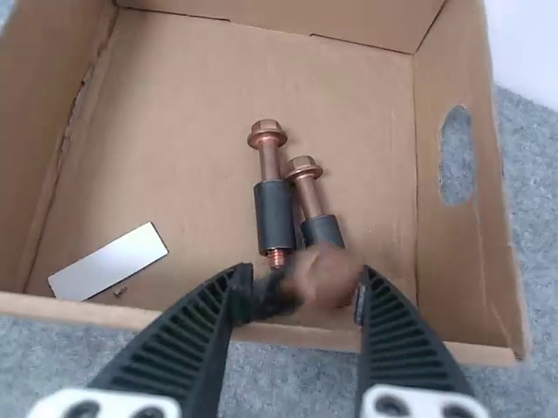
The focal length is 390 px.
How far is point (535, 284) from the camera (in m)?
0.21
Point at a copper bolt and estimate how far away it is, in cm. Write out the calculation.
Location: (305, 170)
Edge pixels: (295, 157), (324, 214)
Apparent span = √((324 - 295)² + (214 - 157)²) = 64 px
Actual span ≈ 3.2 cm
Depth = focal length × actual span / apparent span = 390 × 3.2 / 64 = 19.5 cm
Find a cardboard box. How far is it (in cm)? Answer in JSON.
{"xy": [132, 99], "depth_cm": 21.2}
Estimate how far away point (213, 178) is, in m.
0.20
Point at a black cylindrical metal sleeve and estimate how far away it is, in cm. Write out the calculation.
Location: (272, 193)
Edge pixels: (257, 218), (292, 215)
Apparent span = √((292 - 257)² + (218 - 215)²) = 35 px
Actual span ≈ 1.7 cm
Depth = focal length × actual span / apparent span = 390 × 1.7 / 35 = 18.9 cm
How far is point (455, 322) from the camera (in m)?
0.16
